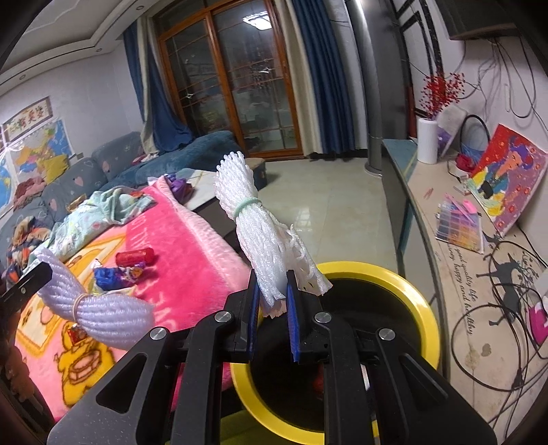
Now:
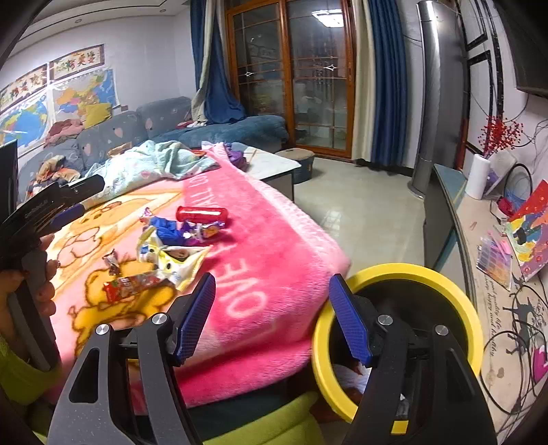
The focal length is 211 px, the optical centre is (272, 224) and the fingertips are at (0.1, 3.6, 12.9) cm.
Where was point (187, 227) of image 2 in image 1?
[120, 271]
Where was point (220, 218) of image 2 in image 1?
[146, 257]
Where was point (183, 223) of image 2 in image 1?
[117, 269]
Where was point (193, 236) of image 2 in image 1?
[126, 279]
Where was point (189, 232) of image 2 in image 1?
[123, 276]
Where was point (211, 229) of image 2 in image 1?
[136, 270]
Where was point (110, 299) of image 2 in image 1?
[73, 342]
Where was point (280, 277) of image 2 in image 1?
[187, 304]
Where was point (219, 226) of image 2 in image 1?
[141, 266]
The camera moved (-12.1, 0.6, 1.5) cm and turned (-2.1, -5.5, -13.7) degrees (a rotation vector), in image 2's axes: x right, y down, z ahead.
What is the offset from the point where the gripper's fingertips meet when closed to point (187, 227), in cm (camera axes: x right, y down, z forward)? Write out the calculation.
Same point in image 1: (120, 271)
Lens distortion: too large to triangulate
Depth ~ 31.0 cm
Right of the camera ~ -13.3 cm
Down from the camera ~ 0.4 cm
From the fingertips = (right, down, depth) - fingertips = (-13.3, 0.4, 31.0) - (0.1, 3.6, 12.9) = (-13.4, -3.2, 18.1) cm
Between the fingers? no
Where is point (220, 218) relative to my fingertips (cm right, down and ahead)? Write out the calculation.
Same point in image 1: (146, 257)
Lens distortion: too large to triangulate
Depth ~ 34.3 cm
Right of the camera ~ -8.6 cm
Down from the camera ~ -1.1 cm
From the fingertips = (right, down, depth) - fingertips = (-8.6, -1.1, 34.3) - (0.1, 3.6, 12.9) = (-8.7, -4.7, 21.4) cm
Between the fingers? no
